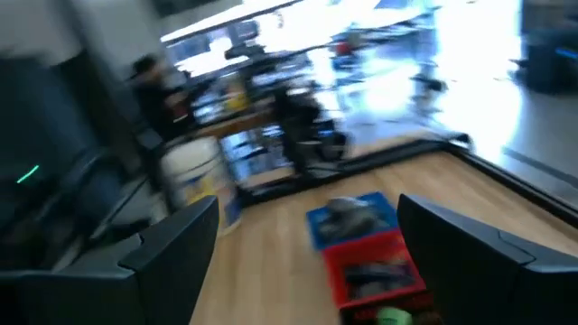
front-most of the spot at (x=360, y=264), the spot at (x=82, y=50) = spot at (x=360, y=264)
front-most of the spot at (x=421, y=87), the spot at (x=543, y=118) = spot at (x=543, y=118)
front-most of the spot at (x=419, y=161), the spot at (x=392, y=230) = spot at (x=392, y=230)
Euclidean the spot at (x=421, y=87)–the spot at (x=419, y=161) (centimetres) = 287
